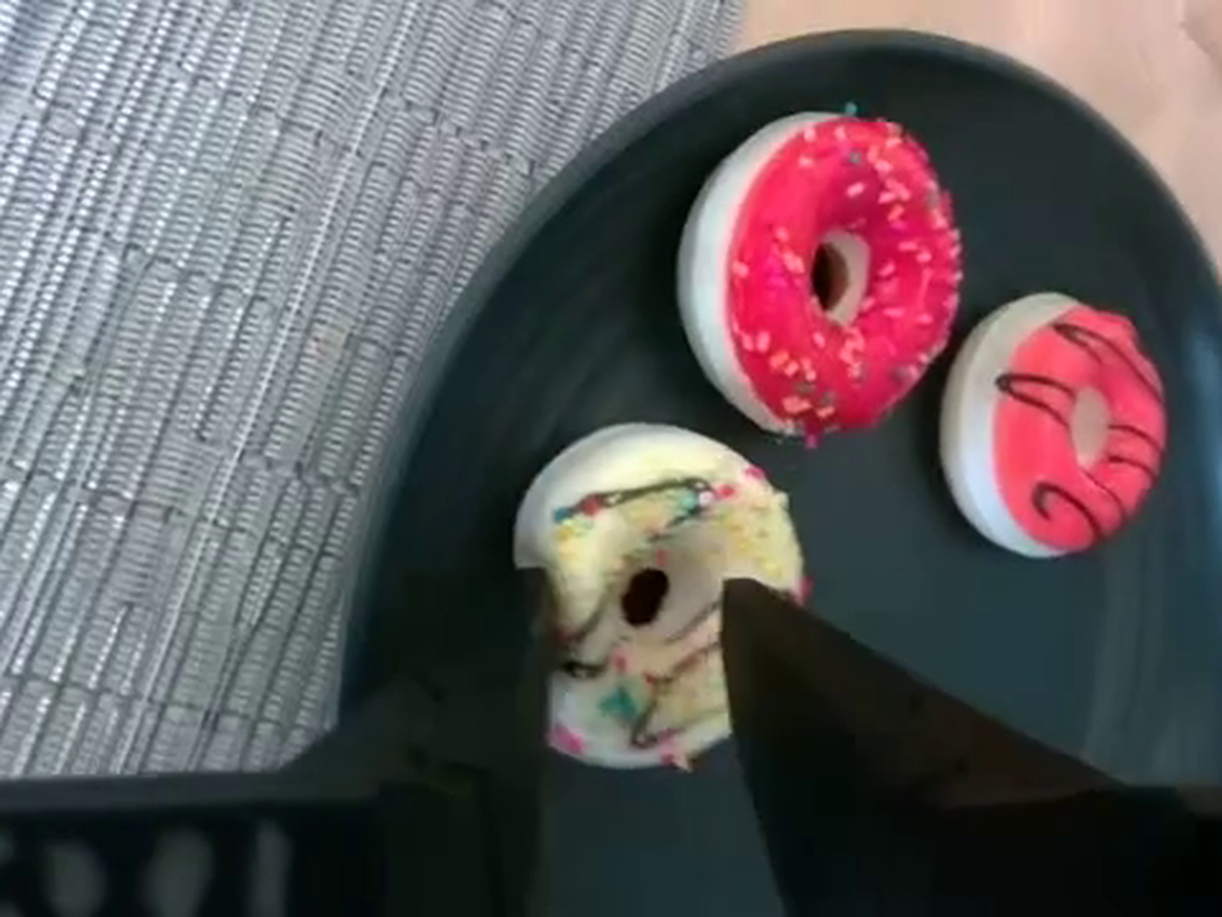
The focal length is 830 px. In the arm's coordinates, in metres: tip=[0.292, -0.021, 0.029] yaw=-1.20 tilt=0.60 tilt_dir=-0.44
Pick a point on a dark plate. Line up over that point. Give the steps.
Dark plate: pixel (1177, 638)
Where the gripper would land: (635, 609)
Gap right in the image ≈ 0.159 m
Gap up in the image ≈ -0.018 m
Image right, in the arm's axes = (cos(yaw), sin(yaw)) = (cos(-1.20), sin(-1.20)) = (0.362, -0.932)
Image up, in the arm's axes = (-sin(yaw), cos(yaw)) = (0.932, 0.362)
Move = gap right * image right + gap up * image up = 0.159 * (0.362, -0.932) + (-0.018) * (0.932, 0.362) = (0.041, -0.155) m
Target = tip + move = (0.292, -0.021) + (0.041, -0.155) = (0.333, -0.176) m
Distance to move = sqrt(0.041^2 + (-0.155)^2) = 0.160 m
Lined up to begin with (within 0.02 m)? 0.160 >= 0.02, so no
